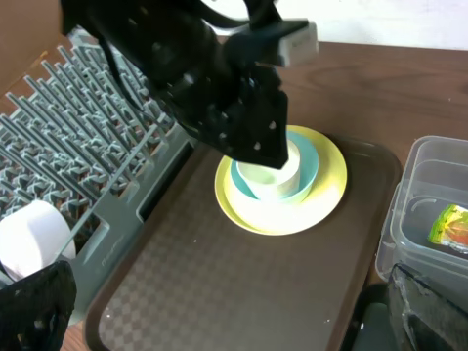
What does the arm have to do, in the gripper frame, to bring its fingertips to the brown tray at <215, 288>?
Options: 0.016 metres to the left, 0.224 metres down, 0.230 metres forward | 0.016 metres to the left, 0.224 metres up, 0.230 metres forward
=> 0.016 metres to the left, 0.224 metres down, 0.230 metres forward
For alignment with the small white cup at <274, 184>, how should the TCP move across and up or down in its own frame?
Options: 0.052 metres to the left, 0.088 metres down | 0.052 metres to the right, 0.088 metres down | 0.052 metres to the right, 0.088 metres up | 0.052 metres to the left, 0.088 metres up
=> 0.052 metres to the right, 0.088 metres down
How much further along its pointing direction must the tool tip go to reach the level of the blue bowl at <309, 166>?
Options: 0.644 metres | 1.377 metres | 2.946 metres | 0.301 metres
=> 0.301 metres
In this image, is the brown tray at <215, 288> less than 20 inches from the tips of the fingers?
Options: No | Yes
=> Yes
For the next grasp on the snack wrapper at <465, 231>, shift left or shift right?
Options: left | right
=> right
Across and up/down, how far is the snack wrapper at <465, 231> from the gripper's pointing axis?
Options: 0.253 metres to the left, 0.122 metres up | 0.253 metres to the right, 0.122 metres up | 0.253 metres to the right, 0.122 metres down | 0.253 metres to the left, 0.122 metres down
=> 0.253 metres to the right, 0.122 metres down
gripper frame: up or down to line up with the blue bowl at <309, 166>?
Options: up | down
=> down
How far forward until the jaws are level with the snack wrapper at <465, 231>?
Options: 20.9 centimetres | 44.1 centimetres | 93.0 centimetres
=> 20.9 centimetres
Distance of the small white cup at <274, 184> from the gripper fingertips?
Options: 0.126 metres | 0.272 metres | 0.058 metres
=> 0.272 metres
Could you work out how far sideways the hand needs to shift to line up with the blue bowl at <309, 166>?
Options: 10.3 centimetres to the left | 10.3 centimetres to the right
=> 10.3 centimetres to the right
